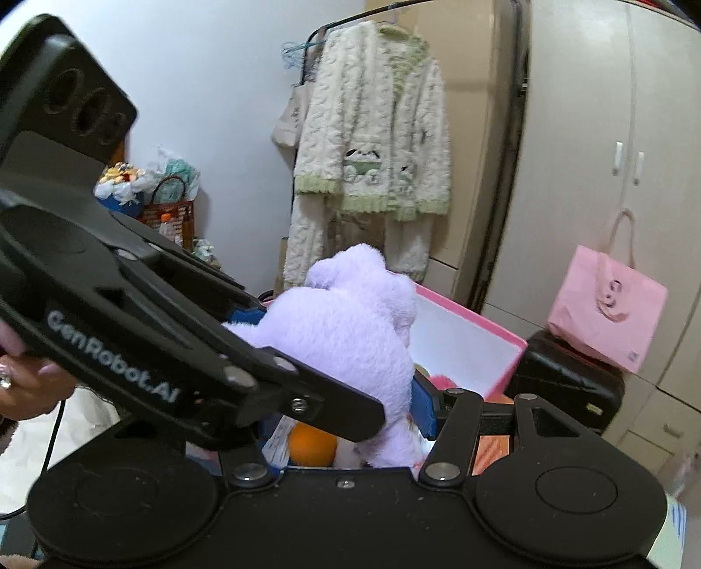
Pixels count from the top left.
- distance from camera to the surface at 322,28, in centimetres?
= 102.8
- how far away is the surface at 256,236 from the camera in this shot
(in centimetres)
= 151.4
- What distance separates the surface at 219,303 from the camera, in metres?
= 0.151
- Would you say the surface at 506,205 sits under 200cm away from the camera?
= Yes.
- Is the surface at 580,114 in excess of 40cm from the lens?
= Yes.
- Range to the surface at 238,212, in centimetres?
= 140.1
